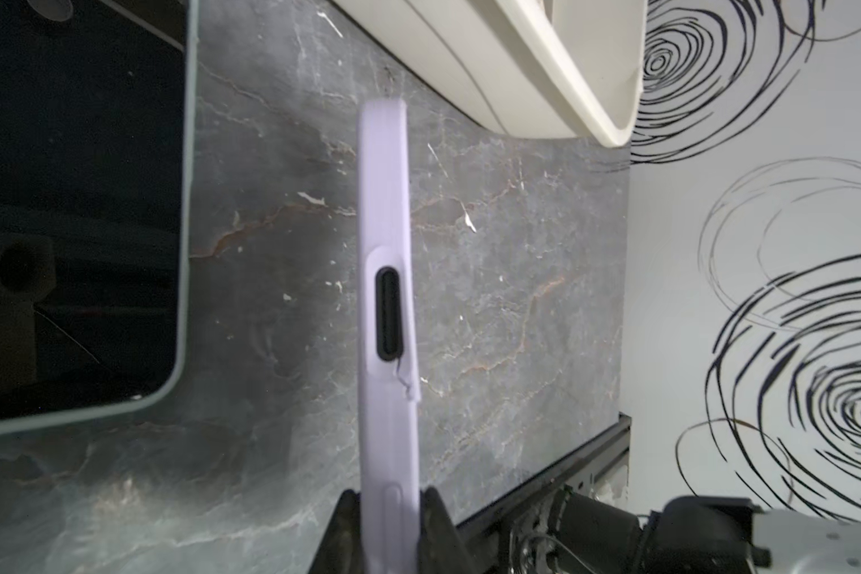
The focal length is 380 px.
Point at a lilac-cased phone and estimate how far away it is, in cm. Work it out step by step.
Position in the image: (386, 192)
Endpoints: (359, 362), (417, 361)
Span in pixels = √((417 - 359)² + (362 - 361)²) = 58 px
Real span ≈ 1.2 cm
Depth = focal length · real span / span in pixels = 380 · 1.2 / 58 = 7.9 cm
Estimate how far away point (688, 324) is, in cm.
54.0
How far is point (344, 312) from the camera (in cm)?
17.8
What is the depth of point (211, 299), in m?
0.14
